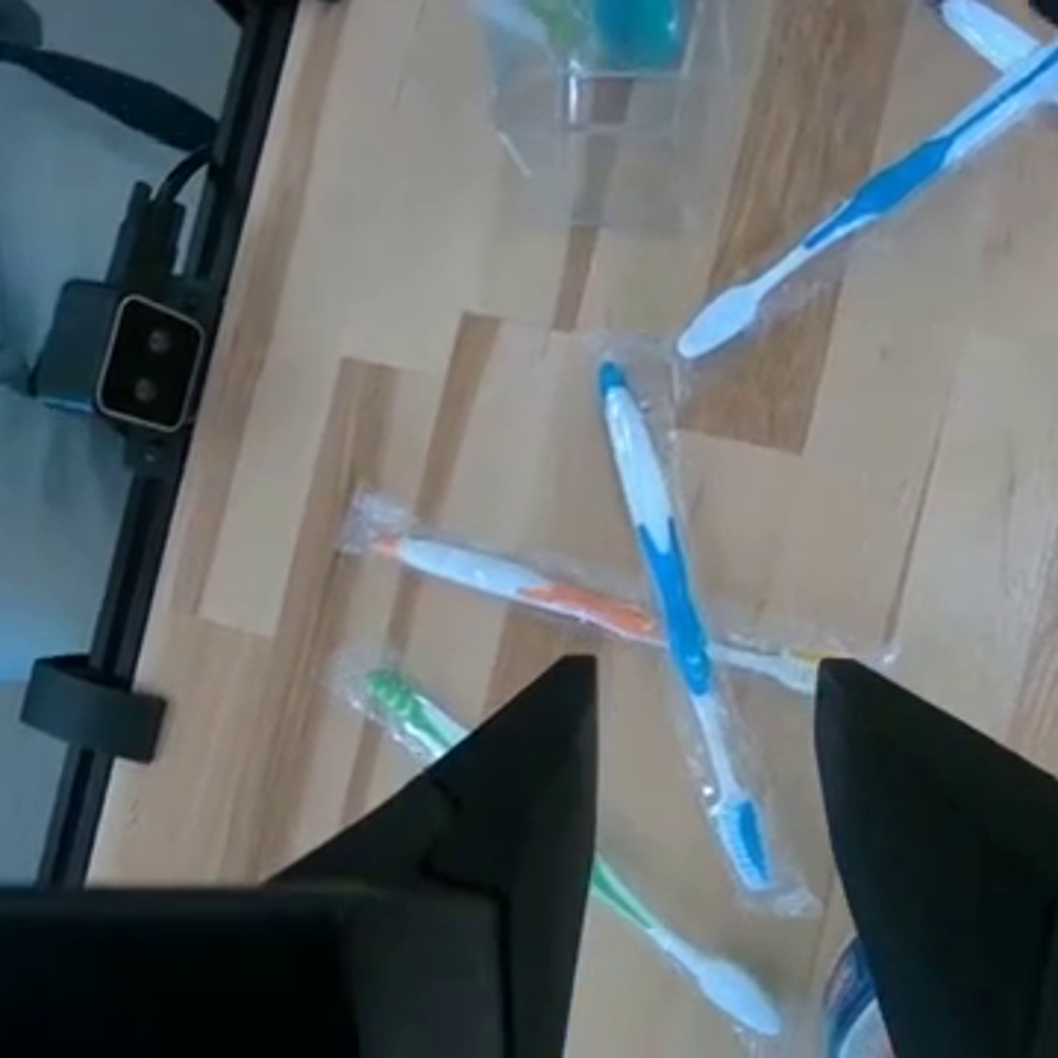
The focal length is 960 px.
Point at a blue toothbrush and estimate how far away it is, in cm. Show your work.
Position in the image: (639, 468)
Edge pixels: (613, 366), (755, 891)
Size in the image = √((755 - 613)² + (891 - 366)²) = 544 px
True size ≈ 18.8 cm
Distance = focal length × true size / size in the image = 960 × 18.8 / 544 = 33.2 cm
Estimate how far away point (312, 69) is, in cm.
37.4
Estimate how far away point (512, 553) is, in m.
0.348
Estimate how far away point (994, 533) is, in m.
0.320
